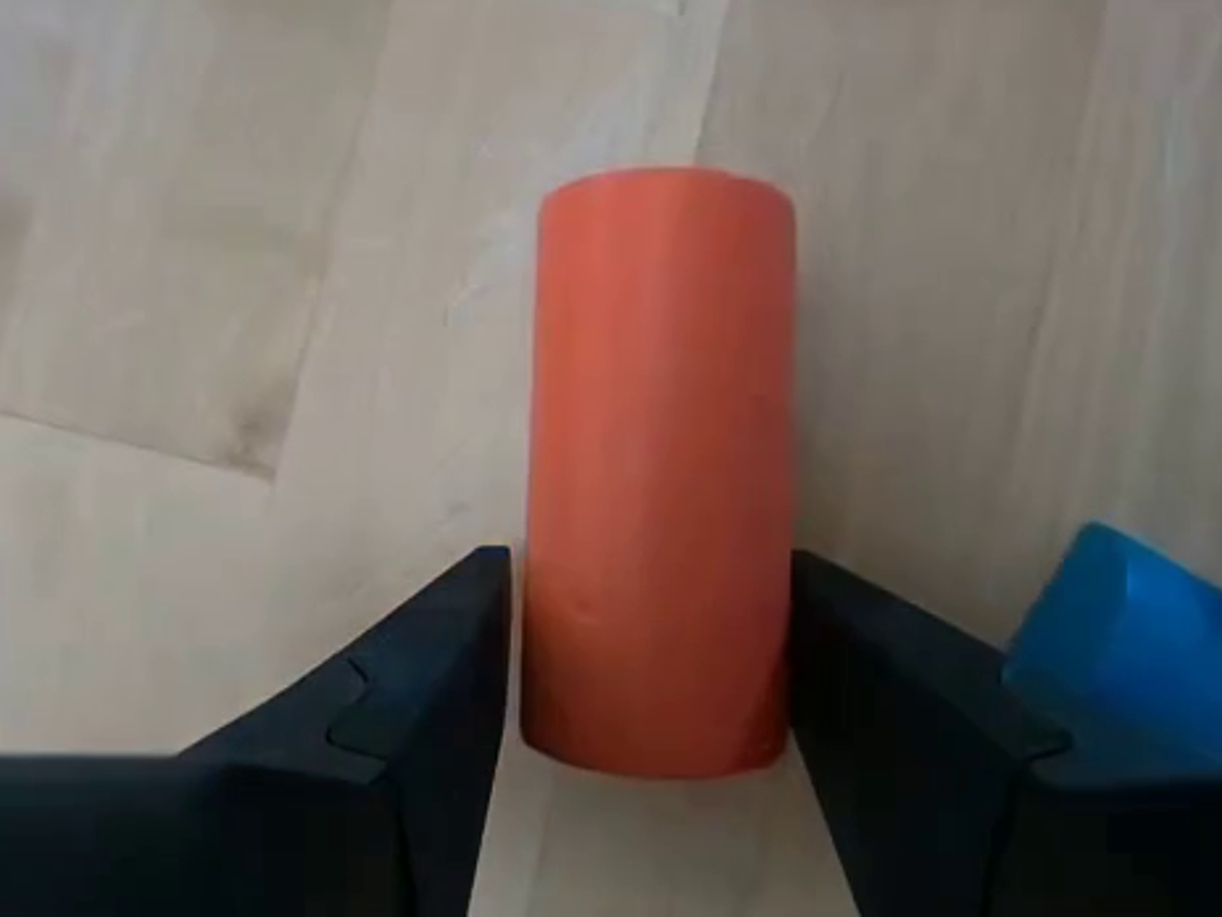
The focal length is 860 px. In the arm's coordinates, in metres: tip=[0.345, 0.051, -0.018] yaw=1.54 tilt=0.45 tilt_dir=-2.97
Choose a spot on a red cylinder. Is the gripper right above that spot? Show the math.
Red cylinder: pixel (657, 388)
Where the gripper would land: (644, 600)
Offset right in the image ≈ 0.002 m
Offset up in the image ≈ 0.022 m
Image right, in the arm's axes = (cos(yaw), sin(yaw)) = (cos(1.54), sin(1.54)) = (0.031, 1.000)
Image up, in the arm's axes = (-sin(yaw), cos(yaw)) = (-1.000, 0.031)
Move = offset right × image right + offset up × image up = 0.002 × (0.031, 1.000) + 0.022 × (-1.000, 0.031) = (-0.022, 0.003) m
New position = tip + move = (0.345, 0.051) + (-0.022, 0.003) = (0.323, 0.054) m
Length of the move = √((-0.022)² + 0.003²) = 0.022 m
Lined up (within 0.02 m)? 0.022 ≥ 0.02, so no
